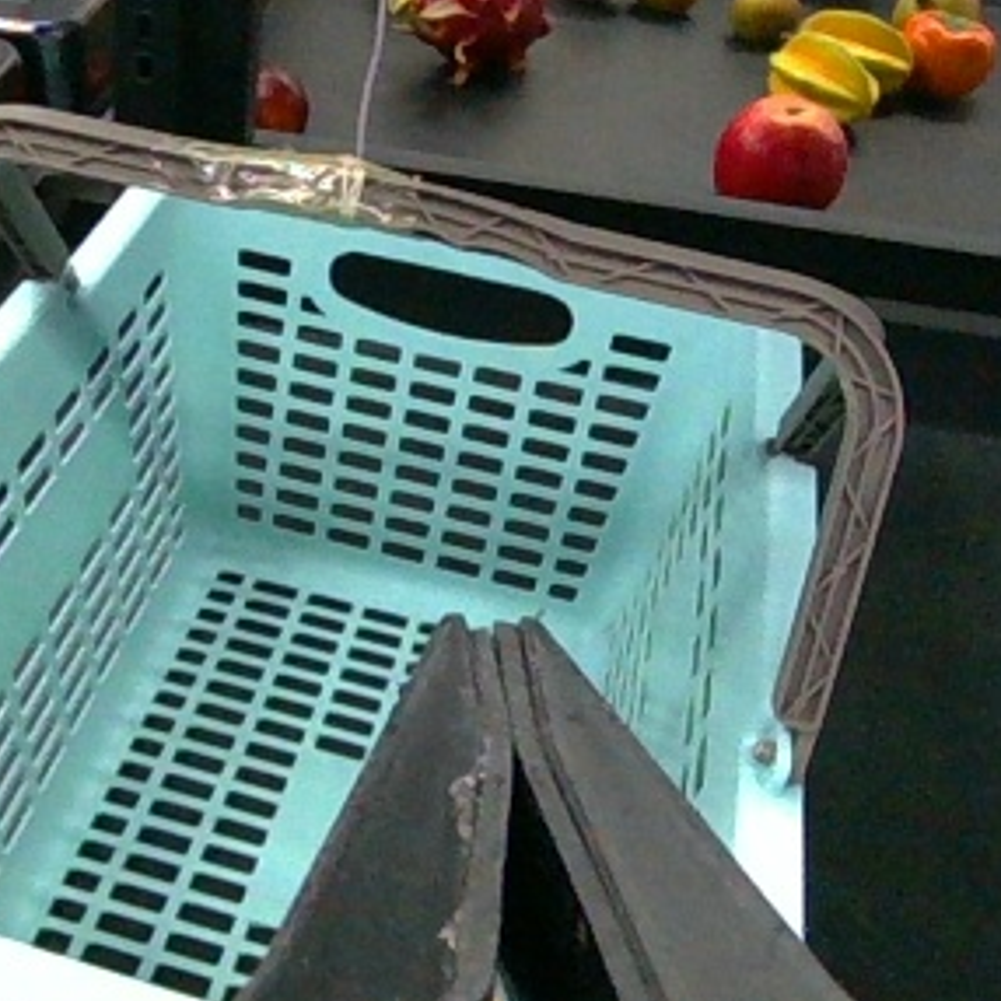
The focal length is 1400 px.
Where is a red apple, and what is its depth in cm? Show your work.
Pixel: (782, 152)
Edges: (720, 141), (845, 158)
Size in pixels = sqrt((845 - 720)**2 + (158 - 141)**2) = 126 px
Real size ~ 9.0 cm
Depth = focal length * real size / size in pixels = 1400 * 9.0 / 126 = 100.0 cm
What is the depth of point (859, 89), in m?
1.173
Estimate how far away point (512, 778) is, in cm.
8.2
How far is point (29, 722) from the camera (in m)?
0.535
